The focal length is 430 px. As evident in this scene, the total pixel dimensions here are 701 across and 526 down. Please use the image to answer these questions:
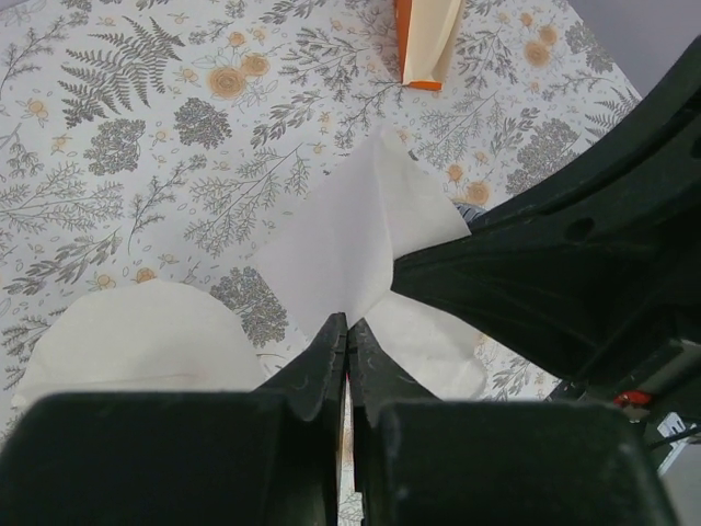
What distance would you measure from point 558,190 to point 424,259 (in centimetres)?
4.8

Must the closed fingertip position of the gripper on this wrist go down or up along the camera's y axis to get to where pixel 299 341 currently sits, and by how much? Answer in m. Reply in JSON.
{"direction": "down", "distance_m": 0.059}

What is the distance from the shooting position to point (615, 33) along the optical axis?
62.9cm

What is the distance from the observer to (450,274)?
0.15m

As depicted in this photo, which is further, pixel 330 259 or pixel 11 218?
pixel 11 218

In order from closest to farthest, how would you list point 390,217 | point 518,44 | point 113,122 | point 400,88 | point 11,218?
point 390,217 → point 11,218 → point 113,122 → point 400,88 → point 518,44

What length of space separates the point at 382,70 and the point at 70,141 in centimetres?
36.3

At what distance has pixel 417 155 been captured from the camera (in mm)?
526

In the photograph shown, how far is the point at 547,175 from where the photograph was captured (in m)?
0.57

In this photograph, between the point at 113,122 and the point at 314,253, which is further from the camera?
the point at 113,122

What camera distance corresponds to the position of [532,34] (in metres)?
0.60

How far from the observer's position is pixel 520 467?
3.0 cm

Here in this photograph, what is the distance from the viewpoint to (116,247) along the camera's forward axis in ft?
1.40

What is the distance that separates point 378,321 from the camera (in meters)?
0.16

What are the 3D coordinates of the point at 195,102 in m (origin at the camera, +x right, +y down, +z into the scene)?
(-0.174, -0.183, 0.473)

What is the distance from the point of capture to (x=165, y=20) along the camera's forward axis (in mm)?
481

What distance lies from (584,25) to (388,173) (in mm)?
682

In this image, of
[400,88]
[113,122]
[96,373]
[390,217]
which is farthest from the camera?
[400,88]

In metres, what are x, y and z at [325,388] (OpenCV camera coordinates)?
(-0.005, 0.023, 0.082)

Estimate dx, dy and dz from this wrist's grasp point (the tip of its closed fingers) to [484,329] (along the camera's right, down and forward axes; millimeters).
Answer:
(52, 4, 12)

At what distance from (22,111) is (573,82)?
683mm

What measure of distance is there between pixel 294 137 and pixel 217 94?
0.320 ft

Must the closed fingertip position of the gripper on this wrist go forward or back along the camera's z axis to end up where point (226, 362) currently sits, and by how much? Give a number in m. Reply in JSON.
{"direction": "forward", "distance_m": 0.074}

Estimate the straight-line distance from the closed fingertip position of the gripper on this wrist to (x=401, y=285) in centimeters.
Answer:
2.8

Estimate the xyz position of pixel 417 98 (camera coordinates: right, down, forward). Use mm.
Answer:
(83, -214, 540)

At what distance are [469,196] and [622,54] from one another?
0.36 metres

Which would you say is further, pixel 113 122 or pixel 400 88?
pixel 400 88
